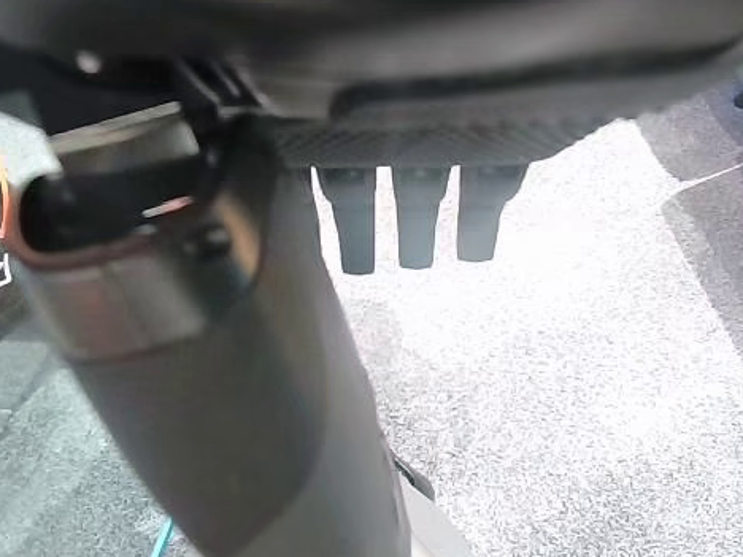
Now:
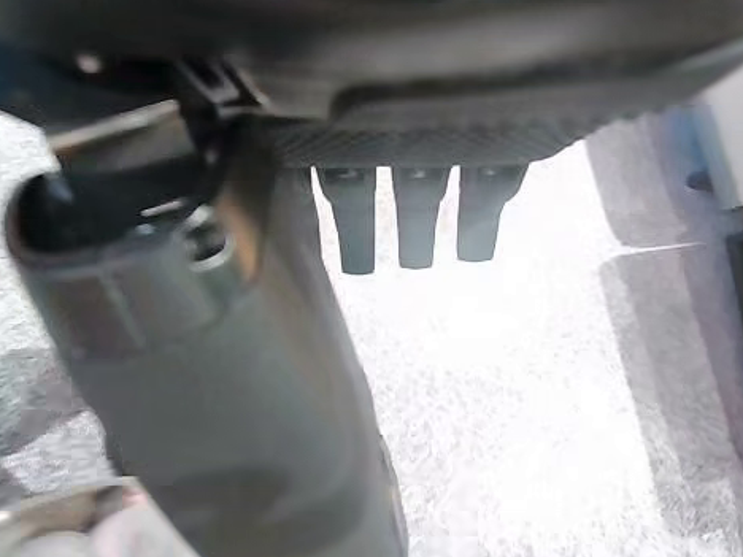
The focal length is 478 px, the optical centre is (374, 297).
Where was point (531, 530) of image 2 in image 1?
[645, 448]
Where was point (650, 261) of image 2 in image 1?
[712, 187]
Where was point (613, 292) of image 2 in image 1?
[681, 226]
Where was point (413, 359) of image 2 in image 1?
[508, 327]
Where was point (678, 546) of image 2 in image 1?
out of view
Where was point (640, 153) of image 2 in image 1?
hidden
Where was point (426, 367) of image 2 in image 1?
[520, 331]
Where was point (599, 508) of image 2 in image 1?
[706, 419]
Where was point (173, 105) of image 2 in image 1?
on the gripper
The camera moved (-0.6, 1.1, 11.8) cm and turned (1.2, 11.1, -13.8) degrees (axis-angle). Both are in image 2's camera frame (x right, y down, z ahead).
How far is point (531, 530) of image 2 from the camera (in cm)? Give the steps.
Match in image 1: (645, 448)
Lens distortion: small
Without the rotation = (645, 448) rotated by (-1.2, -11.1, 13.8) degrees = (495, 493)
Disparity in y = 493 − 530 = -37 px
Pixels from centre = 493 − 297 = 196 px
Depth = (focal length × move down − pixels from centre × move ahead) ÷ disparity = (478 × 1.1 − 196 × 11.8) ÷ (-37) = (525.8 − 2312.8) ÷ (-37) = -1787 ÷ (-37) = 48.3 cm
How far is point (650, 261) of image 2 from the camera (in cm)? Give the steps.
Match in image 1: (712, 187)
Lens distortion: small
Without the rotation = (712, 187) rotated by (-1.2, -11.1, 13.8) degrees = (601, 273)
Disparity in x = 601 − 650 = -49 px
Pixels from centre = 601 − 374 = 227 px
Depth = (focal length × move right − pixels from centre × move ahead) ÷ disparity = (478 × (-0.6) − 227 × 11.8) ÷ (-49) = (-286.8 − 2678.6) ÷ (-49) = -2965.4 ÷ (-49) = 60.5 cm
